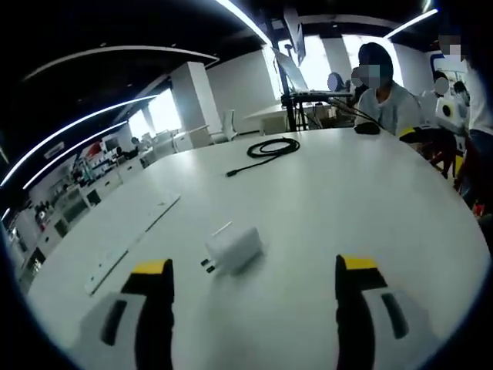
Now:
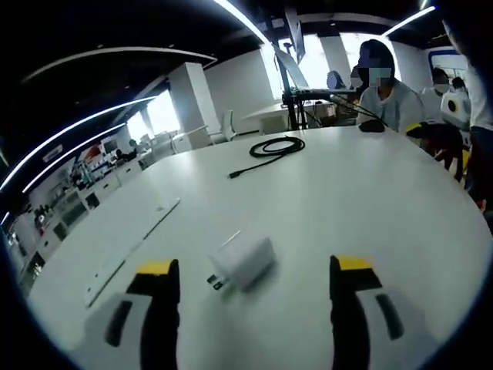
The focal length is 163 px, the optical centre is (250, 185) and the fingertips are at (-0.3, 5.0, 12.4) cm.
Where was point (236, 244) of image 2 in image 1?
[228, 233]
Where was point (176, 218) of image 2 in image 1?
[176, 212]
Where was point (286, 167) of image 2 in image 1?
[281, 167]
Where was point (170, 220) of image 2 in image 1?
[171, 214]
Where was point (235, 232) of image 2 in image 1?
[227, 223]
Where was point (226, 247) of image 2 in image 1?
[218, 236]
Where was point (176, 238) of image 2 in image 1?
[176, 231]
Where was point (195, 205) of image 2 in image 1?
[196, 202]
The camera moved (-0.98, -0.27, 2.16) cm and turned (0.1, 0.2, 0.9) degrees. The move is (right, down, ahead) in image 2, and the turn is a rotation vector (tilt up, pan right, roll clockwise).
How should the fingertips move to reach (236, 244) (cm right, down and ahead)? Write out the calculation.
In image 1: (228, 233)
Lens distortion: too large to triangulate
Estimated depth ≈ 13.0 cm
Right of the camera ≈ -1.2 cm
Down from the camera ≈ 5.0 cm
Offset = (right, down, depth) − fingertips = (-1.2, 5.0, 13.0) − (-0.3, 5.0, 12.4) = (-0.9, 0.0, 0.6) cm
Would closing now pinch that exact spot? maybe
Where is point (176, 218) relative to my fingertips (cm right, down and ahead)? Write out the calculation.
In image 1: (176, 212)
Lens distortion: small
Corrected for the turn = (176, 212) rotated by (-0.1, -0.2, -0.9) degrees = (176, 214)
Shift in y = 214 − 218 = -4 px, too small to triangulate
Estimated depth ≈ 26.6 cm
Right of the camera ≈ -13.4 cm
Down from the camera ≈ 5.9 cm
Offset = (right, down, depth) − fingertips = (-13.4, 5.9, 26.6) − (-0.3, 5.0, 12.4) = (-13.1, 0.9, 14.2) cm
Would closing now pinch that exact spot? no
